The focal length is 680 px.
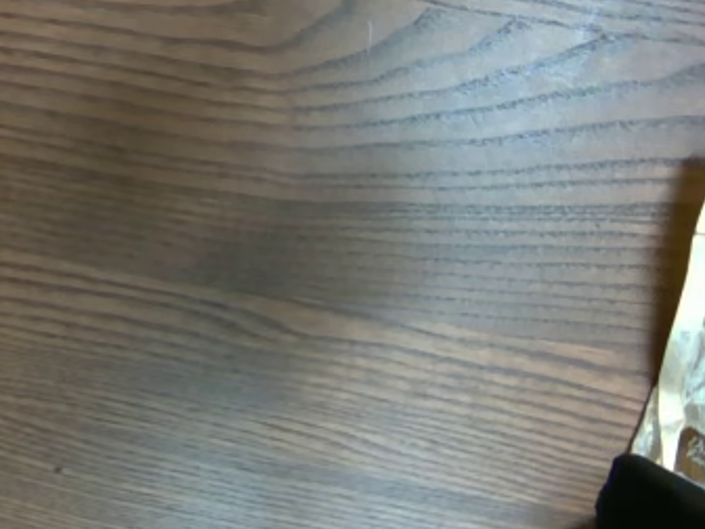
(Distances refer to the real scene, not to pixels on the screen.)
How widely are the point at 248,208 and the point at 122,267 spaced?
59 mm

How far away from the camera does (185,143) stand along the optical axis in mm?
265

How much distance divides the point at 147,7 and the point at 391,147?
0.358 ft

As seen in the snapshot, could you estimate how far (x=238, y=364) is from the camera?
11.32 inches

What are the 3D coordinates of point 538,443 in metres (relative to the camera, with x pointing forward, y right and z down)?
(0.299, 0.077, 0.075)

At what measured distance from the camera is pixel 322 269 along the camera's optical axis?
279 mm

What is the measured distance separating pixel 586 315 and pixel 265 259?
0.430 ft

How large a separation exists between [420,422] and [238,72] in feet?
0.535

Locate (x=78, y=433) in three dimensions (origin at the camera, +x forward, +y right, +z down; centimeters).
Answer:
(29.3, -12.2, 7.5)

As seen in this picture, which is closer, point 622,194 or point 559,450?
point 622,194

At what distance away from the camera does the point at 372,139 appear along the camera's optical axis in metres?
0.268

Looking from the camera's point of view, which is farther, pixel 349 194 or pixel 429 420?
pixel 429 420

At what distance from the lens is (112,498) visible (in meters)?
0.301

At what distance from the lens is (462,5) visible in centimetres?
25.7

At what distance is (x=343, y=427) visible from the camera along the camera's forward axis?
0.969ft

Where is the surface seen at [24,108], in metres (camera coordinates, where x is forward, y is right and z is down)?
(0.260, -0.133, -0.063)

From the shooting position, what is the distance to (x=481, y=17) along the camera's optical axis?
10.19 inches

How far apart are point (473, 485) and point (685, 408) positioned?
0.089 m

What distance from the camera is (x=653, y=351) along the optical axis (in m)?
0.291

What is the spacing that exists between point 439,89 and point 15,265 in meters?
0.188

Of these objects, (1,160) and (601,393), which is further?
(601,393)
